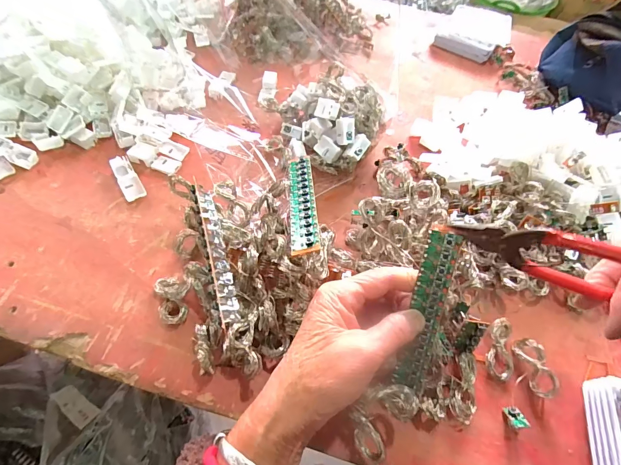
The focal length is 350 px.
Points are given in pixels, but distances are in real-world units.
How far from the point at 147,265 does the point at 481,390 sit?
30.1cm

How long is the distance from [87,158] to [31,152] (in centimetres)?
5.8

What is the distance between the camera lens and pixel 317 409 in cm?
19.9

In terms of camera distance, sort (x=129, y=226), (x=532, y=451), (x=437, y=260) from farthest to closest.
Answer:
1. (x=129, y=226)
2. (x=532, y=451)
3. (x=437, y=260)

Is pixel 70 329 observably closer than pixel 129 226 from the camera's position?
Yes

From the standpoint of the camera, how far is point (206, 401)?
26.1cm

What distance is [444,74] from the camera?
0.521 m

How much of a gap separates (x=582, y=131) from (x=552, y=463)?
33.6cm

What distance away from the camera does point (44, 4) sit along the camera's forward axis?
18.21 inches

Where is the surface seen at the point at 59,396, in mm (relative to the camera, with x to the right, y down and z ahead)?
(-373, 244, 524)

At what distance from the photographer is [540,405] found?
276mm

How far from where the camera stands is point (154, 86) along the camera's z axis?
43.4cm

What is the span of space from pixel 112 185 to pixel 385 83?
14.73 inches

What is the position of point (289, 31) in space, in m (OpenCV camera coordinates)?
(-0.031, -0.294, 0.515)

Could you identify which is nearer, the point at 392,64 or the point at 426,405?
the point at 426,405

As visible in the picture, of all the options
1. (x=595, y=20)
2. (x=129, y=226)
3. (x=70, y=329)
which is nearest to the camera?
(x=70, y=329)

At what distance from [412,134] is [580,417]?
31.9cm

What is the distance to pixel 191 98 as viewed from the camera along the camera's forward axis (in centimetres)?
44.6

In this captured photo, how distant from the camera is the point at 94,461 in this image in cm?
45.5

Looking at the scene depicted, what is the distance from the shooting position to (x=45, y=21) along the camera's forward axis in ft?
1.438

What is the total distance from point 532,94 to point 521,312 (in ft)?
1.121

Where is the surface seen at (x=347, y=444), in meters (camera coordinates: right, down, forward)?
(0.027, 0.151, 0.252)
